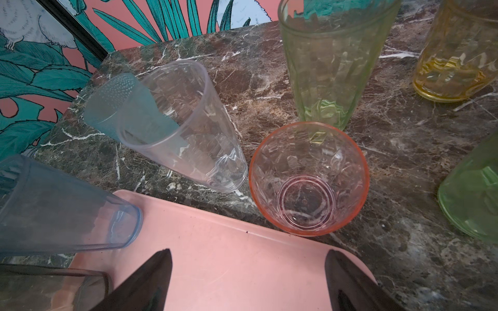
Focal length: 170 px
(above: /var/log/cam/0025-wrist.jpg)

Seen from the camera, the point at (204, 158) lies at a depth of 151 millimetres.
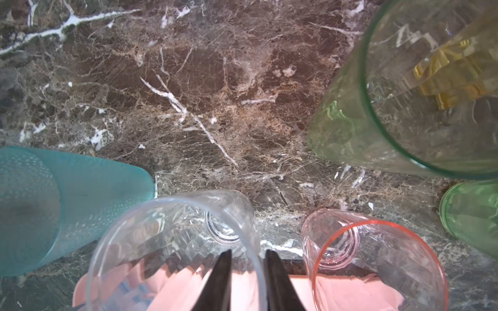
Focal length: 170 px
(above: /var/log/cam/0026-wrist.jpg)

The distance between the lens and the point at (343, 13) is 212 millimetres.
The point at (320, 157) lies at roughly 206 millimetres from the camera.
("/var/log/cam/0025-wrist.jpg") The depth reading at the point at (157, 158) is 132 millimetres.
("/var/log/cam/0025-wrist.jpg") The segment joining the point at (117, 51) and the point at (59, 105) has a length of 241 millimetres.
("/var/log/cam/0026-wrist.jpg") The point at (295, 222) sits 208 millimetres from the camera.
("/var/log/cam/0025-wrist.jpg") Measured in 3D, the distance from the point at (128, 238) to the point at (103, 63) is 616 millimetres.
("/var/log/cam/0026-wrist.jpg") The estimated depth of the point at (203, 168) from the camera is 221 millimetres.
